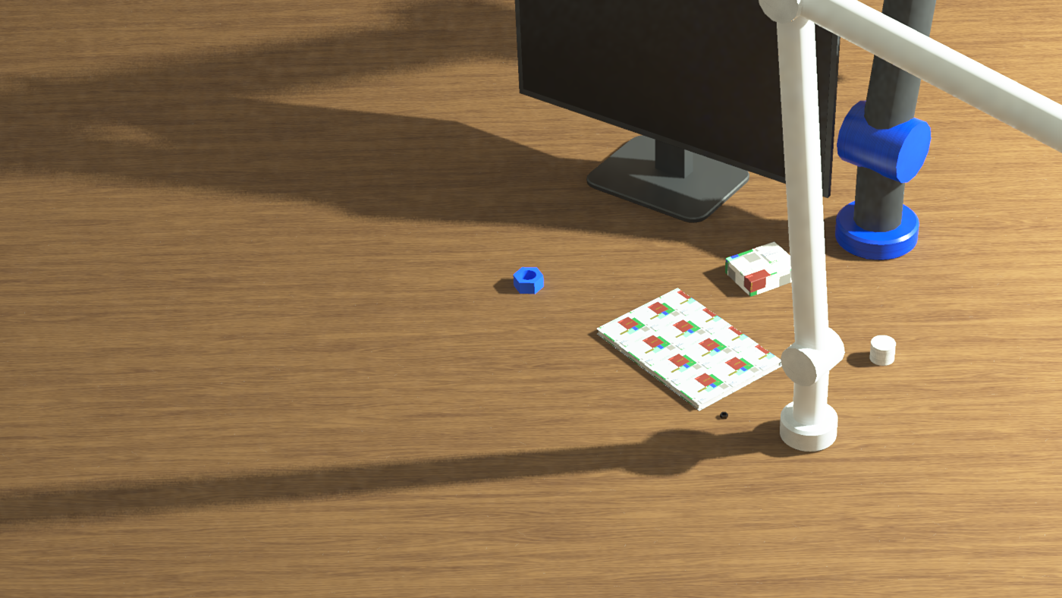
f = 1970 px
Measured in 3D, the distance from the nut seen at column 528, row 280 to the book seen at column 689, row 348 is 0.28 metres.
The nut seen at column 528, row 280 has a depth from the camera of 2.89 metres.
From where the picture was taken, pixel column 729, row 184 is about 3.09 metres away.
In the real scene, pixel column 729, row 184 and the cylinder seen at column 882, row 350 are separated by 0.48 metres, point to point.
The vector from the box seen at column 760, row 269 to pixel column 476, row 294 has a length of 0.42 metres.
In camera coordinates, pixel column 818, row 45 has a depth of 2.80 metres.
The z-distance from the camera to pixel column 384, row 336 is 2.83 metres.
